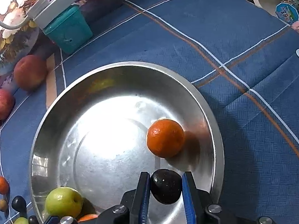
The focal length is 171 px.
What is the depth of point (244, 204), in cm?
13.9
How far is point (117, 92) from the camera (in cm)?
20.8
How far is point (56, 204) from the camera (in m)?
0.143
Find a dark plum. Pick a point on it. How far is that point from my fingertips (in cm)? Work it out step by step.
Where the fingertips would meet: pixel (165, 180), depth ~ 12.9 cm
Dark plum: pixel (166, 186), depth ~ 11.4 cm
Forward = object depth - fingertip depth = 11.4 - 12.9 = -1.5 cm
Right of the fingertips ~ 0.1 cm
Down from the fingertips ~ 0.0 cm
Total distance = sqrt(forward**2 + right**2 + down**2) = sqrt((-1.5)**2 + 0.1**2 + 0.0**2) = 1.5 cm
